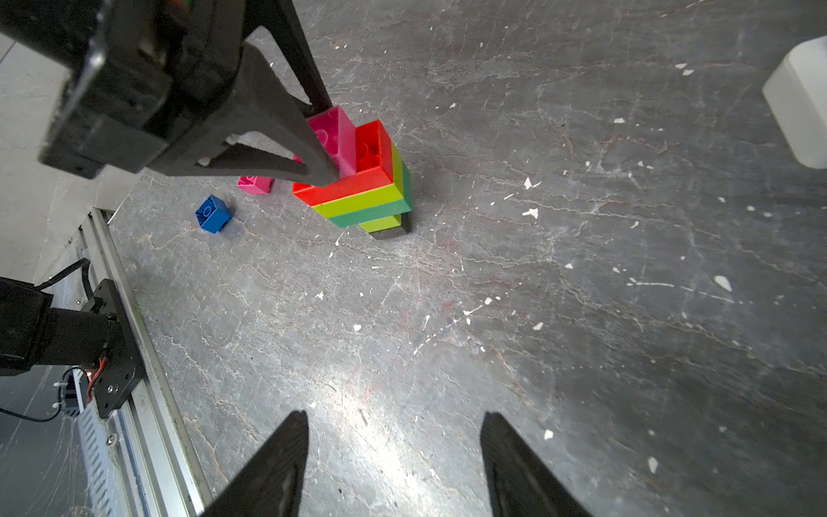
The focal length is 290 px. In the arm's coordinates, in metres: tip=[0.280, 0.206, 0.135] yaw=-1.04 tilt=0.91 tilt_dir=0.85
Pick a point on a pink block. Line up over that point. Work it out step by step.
Pink block: pixel (256, 185)
Spot straight below the gripper: (468, 404)
Error right in the image ≈ -0.227 m
Error up in the image ≈ 0.213 m
Image right, in the arm's axes = (cos(yaw), sin(yaw)) = (cos(-1.04), sin(-1.04)) = (0.506, -0.862)
Image up, in the arm's axes = (-sin(yaw), cos(yaw)) = (0.862, 0.506)
Move = error right × image right + error up × image up = -0.227 × (0.506, -0.862) + 0.213 × (0.862, 0.506) = (0.069, 0.303) m
New position = tip + move = (0.280, 0.206) + (0.069, 0.303) = (0.349, 0.509) m
Length of the move = √(0.069² + 0.303²) = 0.311 m
Already lined up (within 0.02 m)? 0.311 ≥ 0.02, so no
